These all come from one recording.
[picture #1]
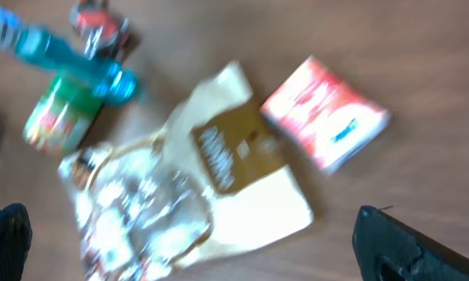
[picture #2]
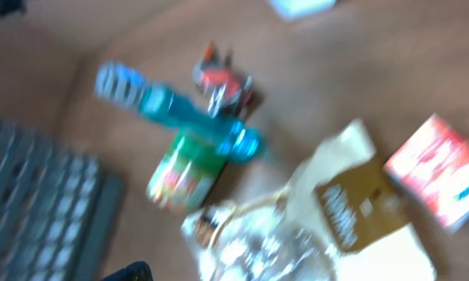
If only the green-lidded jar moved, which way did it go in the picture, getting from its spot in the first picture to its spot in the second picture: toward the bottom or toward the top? toward the bottom
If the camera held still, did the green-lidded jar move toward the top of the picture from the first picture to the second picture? no
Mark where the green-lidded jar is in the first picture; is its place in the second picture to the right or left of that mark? right
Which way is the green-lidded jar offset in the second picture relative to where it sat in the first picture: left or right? right
